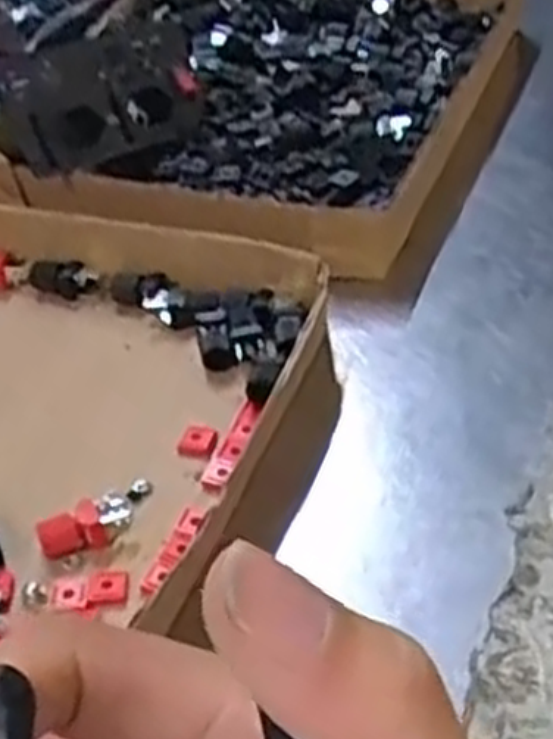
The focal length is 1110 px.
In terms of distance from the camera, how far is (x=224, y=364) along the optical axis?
47.6 centimetres

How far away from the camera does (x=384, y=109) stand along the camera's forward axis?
2.055ft

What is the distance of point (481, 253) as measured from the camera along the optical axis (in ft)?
1.793

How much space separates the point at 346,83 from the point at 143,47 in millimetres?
121

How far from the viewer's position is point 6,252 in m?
0.546

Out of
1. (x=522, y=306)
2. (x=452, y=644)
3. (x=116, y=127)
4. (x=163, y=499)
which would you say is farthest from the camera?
(x=116, y=127)

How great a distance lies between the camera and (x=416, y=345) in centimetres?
49.4

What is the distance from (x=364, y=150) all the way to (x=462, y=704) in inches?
13.44

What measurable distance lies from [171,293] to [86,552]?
141mm

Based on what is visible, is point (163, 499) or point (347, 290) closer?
point (163, 499)

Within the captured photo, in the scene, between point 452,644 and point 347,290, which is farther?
point 347,290

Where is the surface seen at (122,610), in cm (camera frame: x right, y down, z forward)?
(-5.3, 8.4, 38.5)

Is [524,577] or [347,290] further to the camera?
[347,290]

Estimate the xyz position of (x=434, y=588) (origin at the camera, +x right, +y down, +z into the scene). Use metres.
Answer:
(0.056, 0.078, 0.388)

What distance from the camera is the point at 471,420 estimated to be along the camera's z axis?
452mm

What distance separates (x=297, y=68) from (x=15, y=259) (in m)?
0.228

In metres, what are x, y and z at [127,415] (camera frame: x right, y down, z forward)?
(-0.061, 0.020, 0.465)

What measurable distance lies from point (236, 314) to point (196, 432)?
0.225 ft

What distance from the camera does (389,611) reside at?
0.383 metres

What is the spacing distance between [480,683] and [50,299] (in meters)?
0.282

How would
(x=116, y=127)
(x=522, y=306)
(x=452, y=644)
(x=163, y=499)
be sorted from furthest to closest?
(x=116, y=127) → (x=522, y=306) → (x=163, y=499) → (x=452, y=644)

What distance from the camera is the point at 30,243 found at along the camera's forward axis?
0.544 meters

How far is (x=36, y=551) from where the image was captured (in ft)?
1.330
